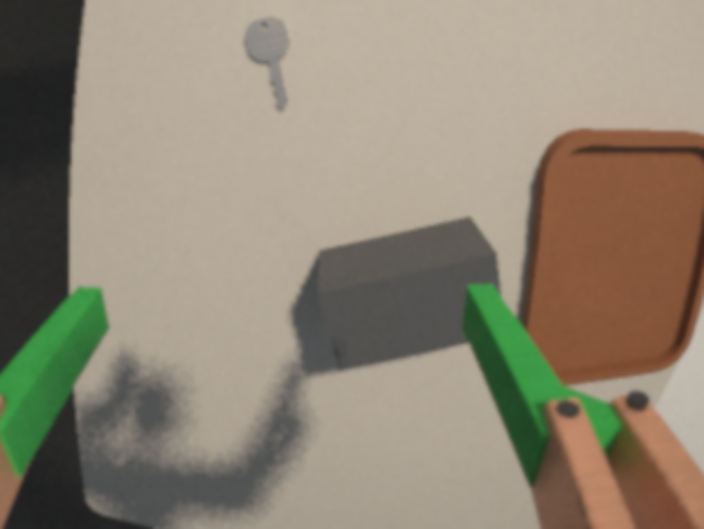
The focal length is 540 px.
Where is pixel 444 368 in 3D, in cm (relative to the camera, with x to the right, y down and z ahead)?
(6.0, 6.7, 34.5)

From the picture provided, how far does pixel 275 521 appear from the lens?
0.403 m

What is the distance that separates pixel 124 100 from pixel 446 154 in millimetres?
179

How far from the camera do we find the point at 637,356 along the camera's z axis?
0.348 meters

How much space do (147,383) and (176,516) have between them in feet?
0.465

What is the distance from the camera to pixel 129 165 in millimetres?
282

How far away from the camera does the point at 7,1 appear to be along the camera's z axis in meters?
0.616

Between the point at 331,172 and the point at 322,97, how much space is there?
0.133 ft

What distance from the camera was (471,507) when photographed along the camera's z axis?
1.329ft

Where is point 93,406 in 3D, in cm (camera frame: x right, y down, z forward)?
(-18.4, 10.6, 35.2)

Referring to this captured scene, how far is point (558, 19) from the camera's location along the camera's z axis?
0.258 metres

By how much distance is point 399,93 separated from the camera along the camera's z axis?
27.3 cm

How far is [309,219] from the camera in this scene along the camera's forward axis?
0.299 meters

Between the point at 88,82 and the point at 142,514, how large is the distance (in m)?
0.344
